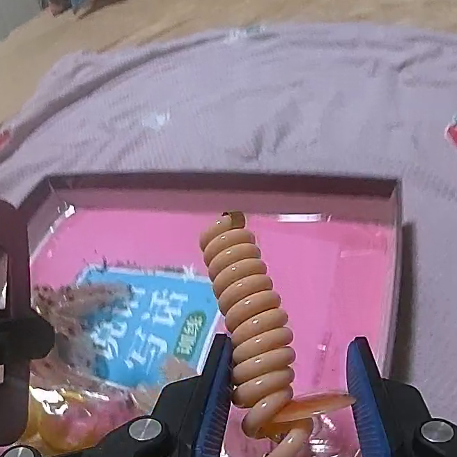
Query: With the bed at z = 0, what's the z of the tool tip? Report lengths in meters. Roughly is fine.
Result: 0.08
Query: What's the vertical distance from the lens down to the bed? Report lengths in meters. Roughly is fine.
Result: 0.20
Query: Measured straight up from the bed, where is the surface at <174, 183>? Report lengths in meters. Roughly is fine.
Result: 0.02
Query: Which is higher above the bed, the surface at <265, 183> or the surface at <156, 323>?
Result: surface at <265, 183>
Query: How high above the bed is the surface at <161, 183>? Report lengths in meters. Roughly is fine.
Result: 0.02
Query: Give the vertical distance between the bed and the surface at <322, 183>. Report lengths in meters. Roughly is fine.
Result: 0.02
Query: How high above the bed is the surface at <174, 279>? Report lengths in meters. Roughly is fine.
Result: 0.00
